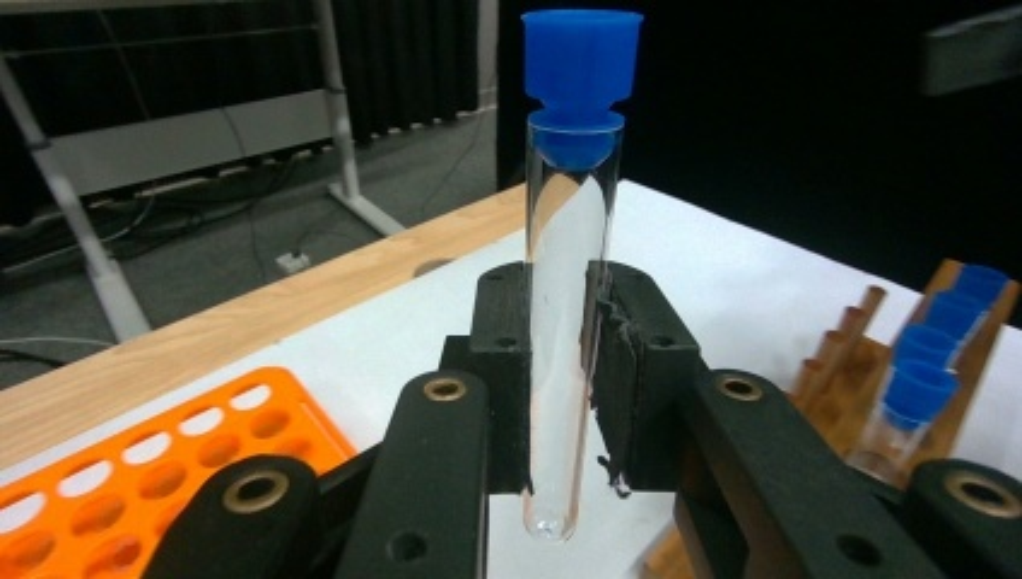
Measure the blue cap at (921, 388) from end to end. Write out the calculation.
Real span ≈ 2.1 cm
Edge pixels: (910, 428), (929, 365)
Apparent span = sqrt((929 - 910)^2 + (428 - 365)^2) = 66 px
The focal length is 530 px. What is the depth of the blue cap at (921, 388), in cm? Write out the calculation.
Distance from the camera = focal length * real span / apparent span = 530 * 2.1 / 66 = 16.9 cm
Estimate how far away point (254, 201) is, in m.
1.851
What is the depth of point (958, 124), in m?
0.673
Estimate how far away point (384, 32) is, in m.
2.135
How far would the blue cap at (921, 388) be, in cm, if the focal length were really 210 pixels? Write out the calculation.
Distance from the camera = focal length * real span / apparent span = 210 * 2.1 / 66 = 6.7 cm
